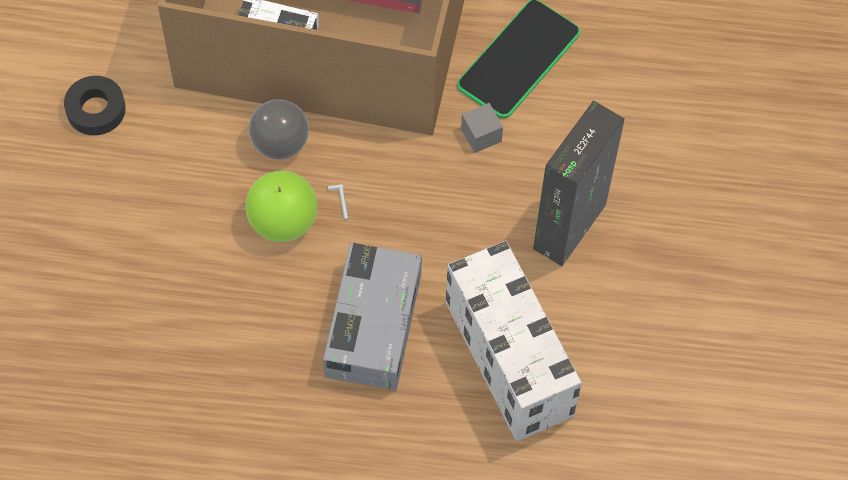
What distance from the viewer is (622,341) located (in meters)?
2.066

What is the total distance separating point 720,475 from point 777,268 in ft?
0.819

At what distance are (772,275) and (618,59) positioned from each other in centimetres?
31.4

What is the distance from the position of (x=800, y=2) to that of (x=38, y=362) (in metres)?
0.964

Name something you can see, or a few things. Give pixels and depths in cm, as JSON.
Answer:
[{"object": "box", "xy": [577, 182], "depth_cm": 192.6}, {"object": "ball", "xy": [278, 129], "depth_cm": 210.1}]

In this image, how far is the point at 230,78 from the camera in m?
2.149

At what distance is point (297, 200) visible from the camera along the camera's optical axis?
6.754 feet

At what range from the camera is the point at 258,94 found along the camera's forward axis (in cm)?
216.9

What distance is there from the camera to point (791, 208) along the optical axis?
2138mm

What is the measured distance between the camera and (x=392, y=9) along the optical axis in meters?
2.240

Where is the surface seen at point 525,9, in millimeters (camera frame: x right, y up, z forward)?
(118, 267, 2237)

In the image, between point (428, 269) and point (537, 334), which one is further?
point (428, 269)

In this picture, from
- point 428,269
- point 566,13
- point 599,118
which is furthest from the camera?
point 566,13

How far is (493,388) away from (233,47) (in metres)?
0.463

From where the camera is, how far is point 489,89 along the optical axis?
86.19 inches

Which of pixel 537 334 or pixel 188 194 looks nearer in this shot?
pixel 537 334

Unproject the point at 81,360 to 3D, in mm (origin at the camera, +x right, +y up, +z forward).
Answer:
(-363, -128, 2047)

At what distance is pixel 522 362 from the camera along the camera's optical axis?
1.947 metres
